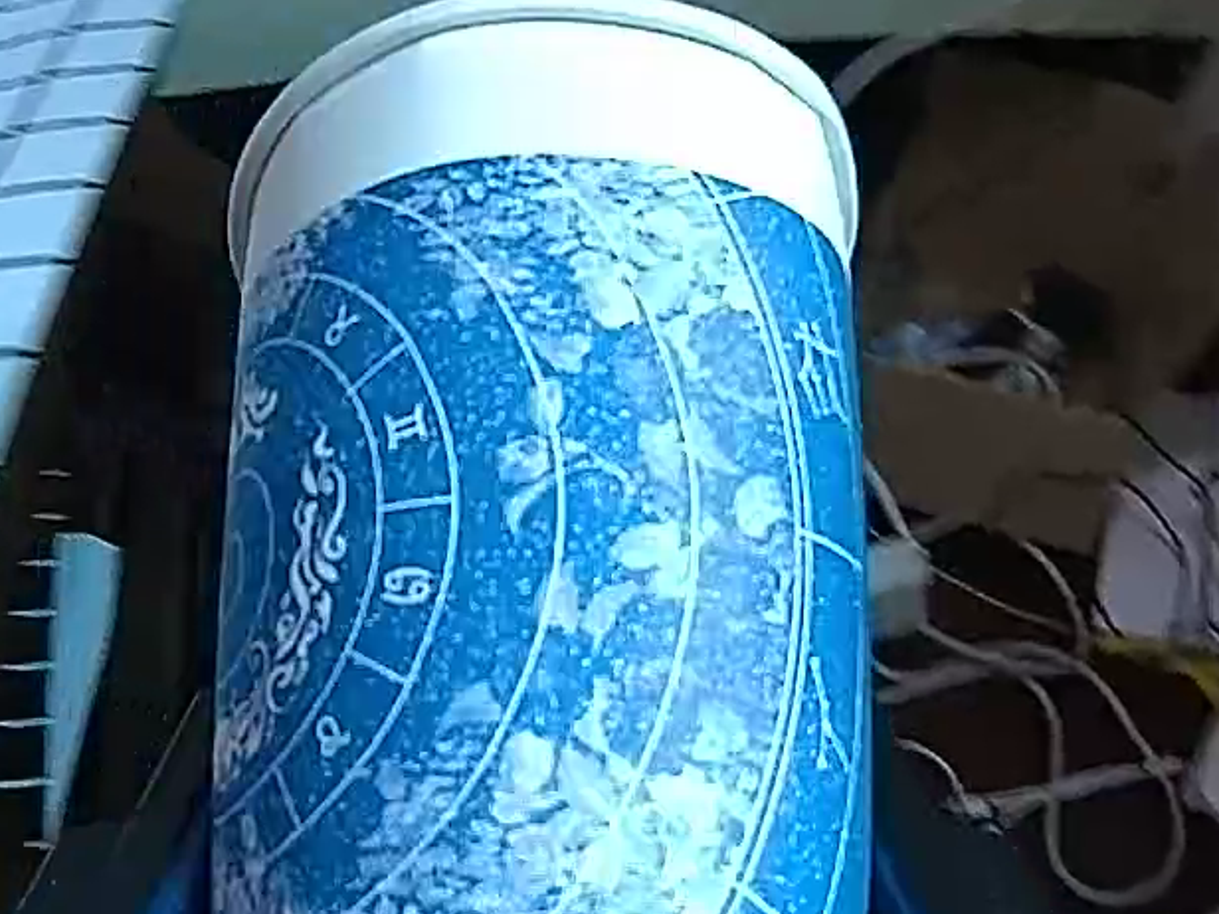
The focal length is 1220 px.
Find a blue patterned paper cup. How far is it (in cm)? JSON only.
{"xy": [539, 570], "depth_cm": 8.0}
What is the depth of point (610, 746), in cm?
7.6
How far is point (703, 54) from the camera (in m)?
0.101
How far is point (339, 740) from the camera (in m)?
0.079
